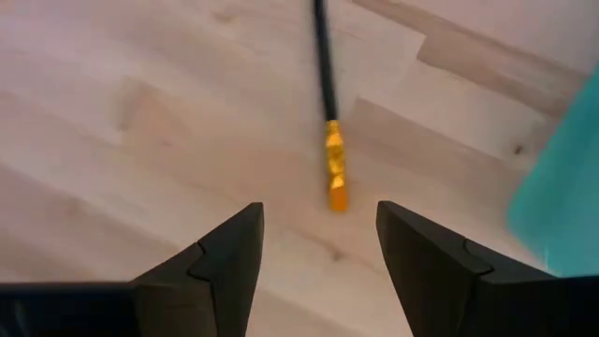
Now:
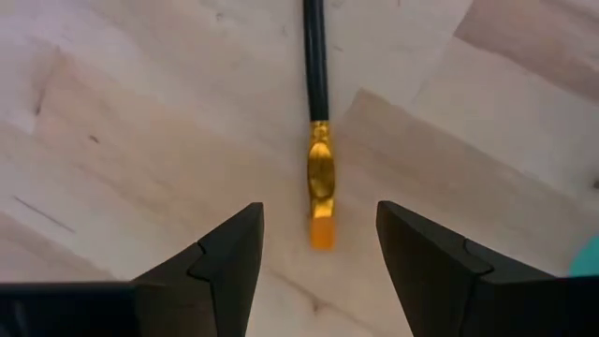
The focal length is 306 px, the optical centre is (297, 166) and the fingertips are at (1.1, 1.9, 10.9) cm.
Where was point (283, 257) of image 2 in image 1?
[308, 219]
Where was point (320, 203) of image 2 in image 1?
[335, 178]
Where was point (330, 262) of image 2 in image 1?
[347, 221]
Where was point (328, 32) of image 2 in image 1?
[334, 60]
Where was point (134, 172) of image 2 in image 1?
[197, 166]
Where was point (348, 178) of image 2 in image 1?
[353, 158]
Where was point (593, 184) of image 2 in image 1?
[516, 152]
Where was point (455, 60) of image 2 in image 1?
[415, 74]
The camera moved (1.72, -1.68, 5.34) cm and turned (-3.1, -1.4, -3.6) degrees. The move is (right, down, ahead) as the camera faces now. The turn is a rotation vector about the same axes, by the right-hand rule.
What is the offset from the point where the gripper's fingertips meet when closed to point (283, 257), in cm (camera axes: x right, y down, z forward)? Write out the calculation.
In image 1: (308, 219)
Lens distortion: small
Corrected for the turn = (308, 219) rotated by (3.1, 1.4, 3.6) degrees = (313, 203)
Disparity in y = 203 - 257 = -54 px
Pixels from centre = 203 - 166 = 37 px
Depth = (focal length × move down - pixels from centre × move ahead) / disparity = (306 × (-1.68) - 37 × 5.34) / (-54) = (-514.08 - 197.58) / (-54) = -711.66 / (-54) = 13.2 cm
Right of the camera = (x - centre x) × depth / focal length = (283 - 297) × 13.2 / 306 = -0.6 cm
Down from the camera = (y - centre y) × depth / focal length = (257 - 166) × 13.2 / 306 = 3.9 cm
From the fingertips = (right, down, depth) - fingertips = (-0.6, 3.9, 13.2) - (1.1, 1.9, 10.9) = (-1.7, 2.0, 2.3) cm
Would the fingertips close on that exact spot? no
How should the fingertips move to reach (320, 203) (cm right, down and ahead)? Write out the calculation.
In image 1: (335, 178)
Lens distortion: small
Corrected for the turn = (335, 178) rotated by (3.1, 1.4, 3.6) degrees = (342, 164)
Disparity in y = 164 - 203 = -39 px
Pixels from centre = 164 - 166 = -2 px
Depth = (focal length × move down - pixels from centre × move ahead) / disparity = (306 × (-1.68) - (-2) × 5.34) / (-39) = (-514.08 - (-10.68)) / (-39) = -503.4 / (-39) = 12.9 cm
Right of the camera = (x - centre x) × depth / focal length = (320 - 297) × 12.9 / 306 = 1.0 cm
Down from the camera = (y - centre y) × depth / focal length = (203 - 166) × 12.9 / 306 = 1.6 cm
From the fingertips = (right, down, depth) - fingertips = (1.0, 1.6, 12.9) - (1.1, 1.9, 10.9) = (-0.1, -0.3, 2.0) cm
Would the fingertips close on that exact spot? no
